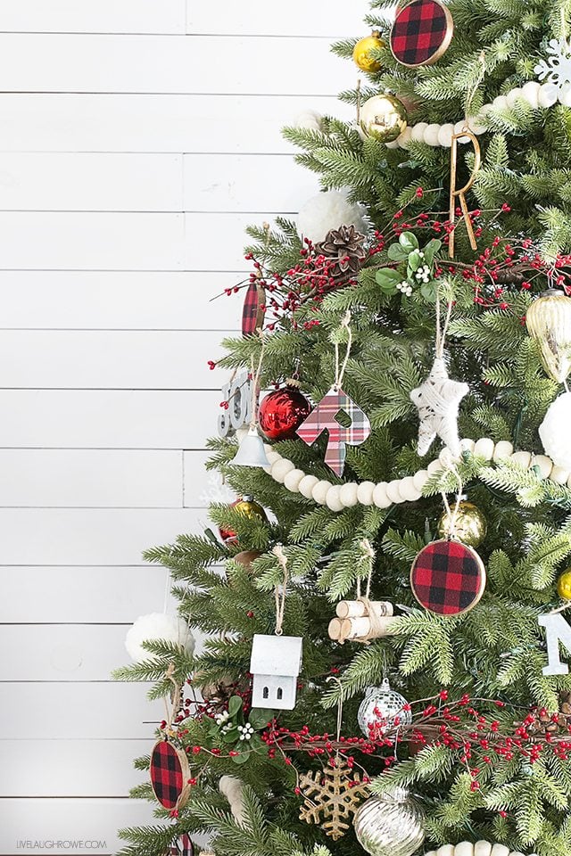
how far away is the white knit star ornament near (439, 408) from the wooden bead garland near (476, 121)
=> 0.40 m.
Please tell me the depth of the metal house ornament near (277, 658) as seen from the camera.
=> 1.68 m.
Let's figure out how wide the gold glitter snowflake ornament near (332, 798) is.
=> 0.09 m.
Tell me if the wooden bead garland near (476, 121) would slide into a 0.05 m opening without touching the sides. Yes or no?
=> Yes.
Would the metal house ornament near (277, 658) make it through a 0.09 m-wide passage? Yes or no?
=> Yes.
How long do you think the white knit star ornament near (439, 408) is?
=> 0.13 m.
Can you tell how far the gold glitter snowflake ornament near (332, 798) is from the camera?
=> 1.69 m.
How long would the wooden letter r ornament near (463, 189) be if I held it up to a ruler?
=> 0.17 m.
